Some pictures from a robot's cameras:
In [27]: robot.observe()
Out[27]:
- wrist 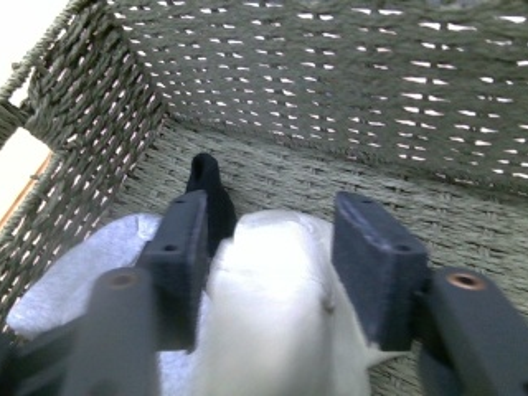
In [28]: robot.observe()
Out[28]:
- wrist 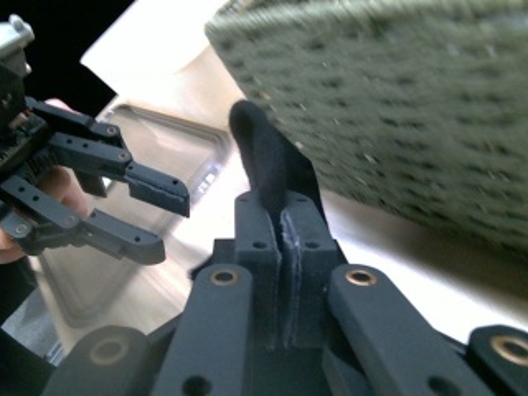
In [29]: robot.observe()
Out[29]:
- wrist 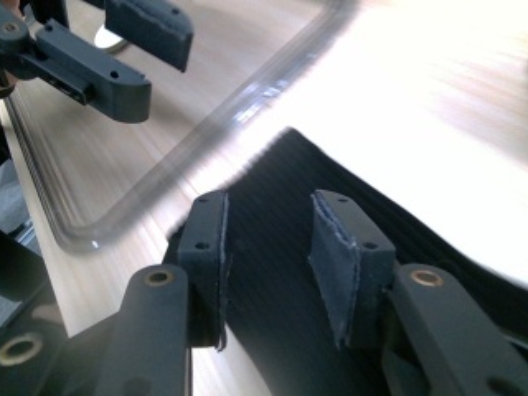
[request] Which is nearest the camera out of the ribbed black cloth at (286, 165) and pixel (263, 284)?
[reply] Pixel (263, 284).
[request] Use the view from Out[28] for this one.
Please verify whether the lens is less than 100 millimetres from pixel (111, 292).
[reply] No.
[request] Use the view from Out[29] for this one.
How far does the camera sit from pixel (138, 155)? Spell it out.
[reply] One hundred ninety-two millimetres.
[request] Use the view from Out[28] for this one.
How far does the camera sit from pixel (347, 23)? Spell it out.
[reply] One hundred ten millimetres.
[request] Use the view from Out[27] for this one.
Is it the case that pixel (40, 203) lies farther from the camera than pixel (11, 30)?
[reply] No.
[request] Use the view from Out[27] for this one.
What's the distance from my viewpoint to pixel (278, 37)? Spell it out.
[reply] One hundred eighty millimetres.
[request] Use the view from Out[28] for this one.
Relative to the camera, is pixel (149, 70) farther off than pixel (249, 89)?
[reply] Yes.
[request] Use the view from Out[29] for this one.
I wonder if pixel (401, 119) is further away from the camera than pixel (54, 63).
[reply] Yes.
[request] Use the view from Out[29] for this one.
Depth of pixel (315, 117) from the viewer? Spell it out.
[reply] One hundred sixty millimetres.
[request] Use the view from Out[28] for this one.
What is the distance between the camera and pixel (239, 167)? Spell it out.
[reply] Two hundred eighty-three millimetres.
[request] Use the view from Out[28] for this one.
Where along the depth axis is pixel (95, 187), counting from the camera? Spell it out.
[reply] Two hundred sixty millimetres.
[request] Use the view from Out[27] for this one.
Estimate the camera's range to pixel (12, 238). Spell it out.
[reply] One hundred ninety-three millimetres.
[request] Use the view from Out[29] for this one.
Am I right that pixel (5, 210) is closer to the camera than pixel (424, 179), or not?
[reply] No.
